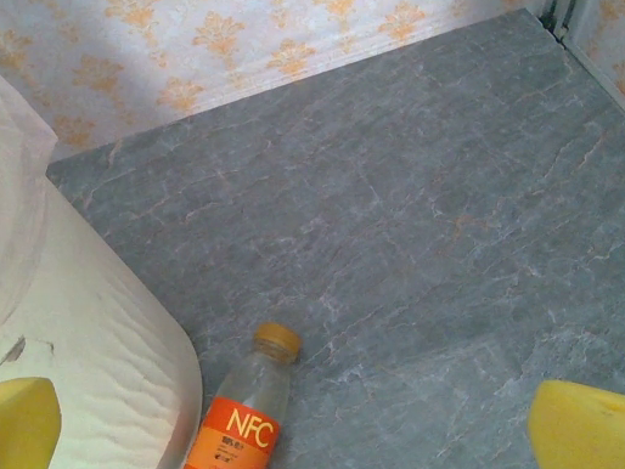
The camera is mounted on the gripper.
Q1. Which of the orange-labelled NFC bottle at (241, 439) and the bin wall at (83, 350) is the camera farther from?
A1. orange-labelled NFC bottle

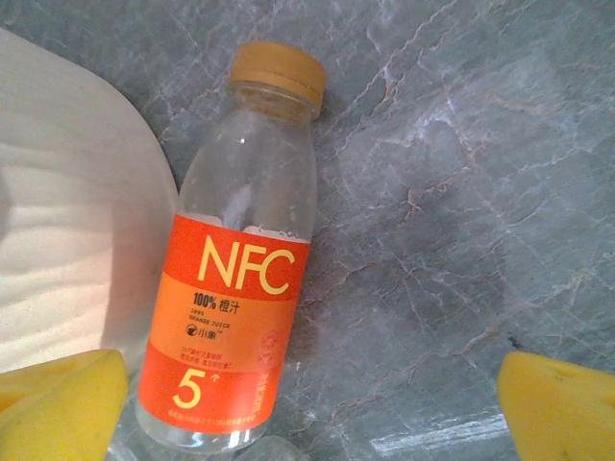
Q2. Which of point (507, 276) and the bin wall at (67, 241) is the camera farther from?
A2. point (507, 276)

